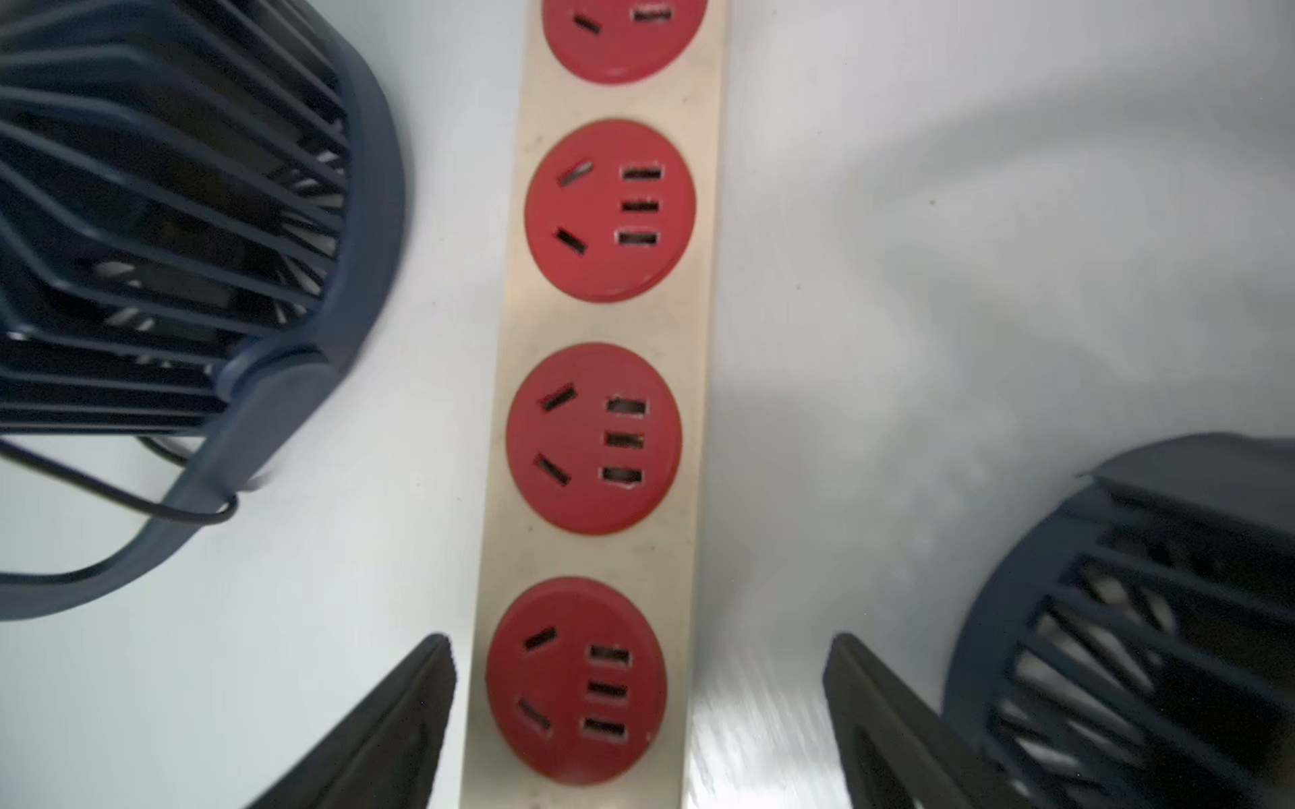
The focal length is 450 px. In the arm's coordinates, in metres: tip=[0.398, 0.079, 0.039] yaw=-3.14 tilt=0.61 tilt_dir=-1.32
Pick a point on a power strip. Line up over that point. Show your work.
Power strip: at (582, 650)
Going straight down, the gripper lands at: (639, 657)
Error right in the picture ≈ -0.012 m
Error up in the picture ≈ 0.002 m
Picture right, in the arm's axes = (cos(yaw), sin(yaw)) = (cos(-3.14), sin(-3.14)) = (-1.000, -0.002)
Picture up, in the arm's axes = (-sin(yaw), cos(yaw)) = (0.002, -1.000)
Move = error right * picture right + error up * picture up = -0.012 * (-1.000, -0.002) + 0.002 * (0.002, -1.000) = (0.012, -0.002) m
New position = tip + move = (0.398, 0.079) + (0.012, -0.002) = (0.410, 0.077) m
Distance to move = sqrt(0.012^2 + (-0.002)^2) = 0.012 m
Lined up before moving (within 0.02 m)? 0.012 < 0.02, so yes
